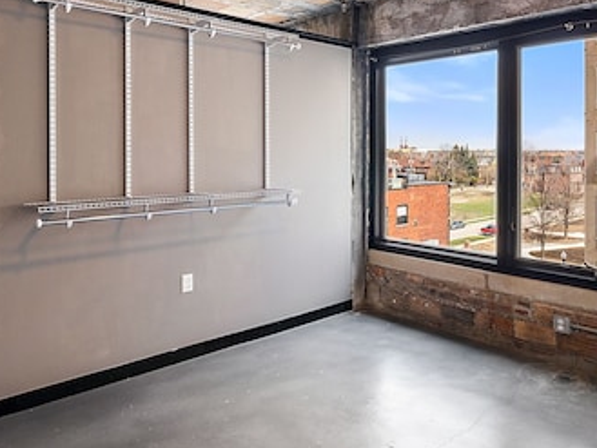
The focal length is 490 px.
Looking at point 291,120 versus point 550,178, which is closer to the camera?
point 550,178

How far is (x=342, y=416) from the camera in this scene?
3158 mm

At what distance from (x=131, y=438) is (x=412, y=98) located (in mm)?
3602

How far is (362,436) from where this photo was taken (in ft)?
9.57

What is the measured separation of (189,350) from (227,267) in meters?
0.67

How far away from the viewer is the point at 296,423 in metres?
3.13

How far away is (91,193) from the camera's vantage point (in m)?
3.62

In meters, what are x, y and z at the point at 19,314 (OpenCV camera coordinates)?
(-1.63, 0.51, 3.48)

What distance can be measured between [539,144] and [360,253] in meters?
2.16

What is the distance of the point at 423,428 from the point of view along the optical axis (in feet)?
9.60

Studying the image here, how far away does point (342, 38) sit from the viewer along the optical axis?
15.9 feet

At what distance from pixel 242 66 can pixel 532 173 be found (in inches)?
103

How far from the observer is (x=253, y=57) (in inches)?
166

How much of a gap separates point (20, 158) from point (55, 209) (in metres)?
0.39

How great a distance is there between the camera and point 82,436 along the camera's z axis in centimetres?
321

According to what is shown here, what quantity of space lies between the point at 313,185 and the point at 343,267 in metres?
0.92

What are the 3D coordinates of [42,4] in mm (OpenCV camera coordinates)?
(-1566, -1397, 3300)

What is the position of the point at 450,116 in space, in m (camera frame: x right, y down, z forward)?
(1.50, -1.05, 4.57)

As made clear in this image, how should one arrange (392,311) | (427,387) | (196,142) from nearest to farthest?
(427,387) → (196,142) → (392,311)

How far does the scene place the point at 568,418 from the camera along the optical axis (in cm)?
287

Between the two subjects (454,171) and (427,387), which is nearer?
(427,387)

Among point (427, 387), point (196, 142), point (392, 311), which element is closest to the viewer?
point (427, 387)

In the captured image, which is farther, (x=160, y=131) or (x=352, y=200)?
(x=352, y=200)
